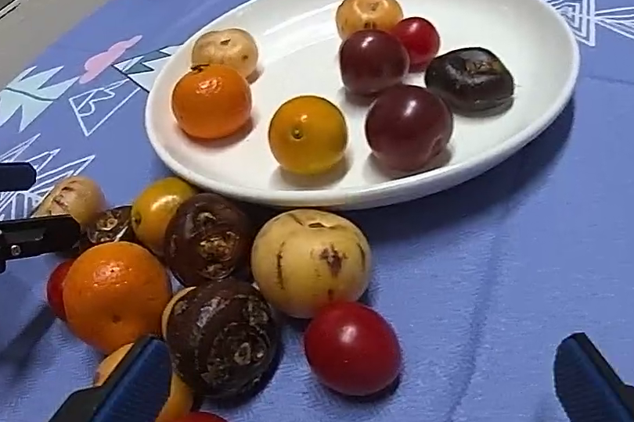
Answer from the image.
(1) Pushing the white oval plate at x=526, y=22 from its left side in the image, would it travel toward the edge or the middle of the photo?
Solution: The edge.
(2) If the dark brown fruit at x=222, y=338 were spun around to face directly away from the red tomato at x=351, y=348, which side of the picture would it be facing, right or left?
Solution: Left.
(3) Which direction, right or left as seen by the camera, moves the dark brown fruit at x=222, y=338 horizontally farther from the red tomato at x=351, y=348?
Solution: Left.
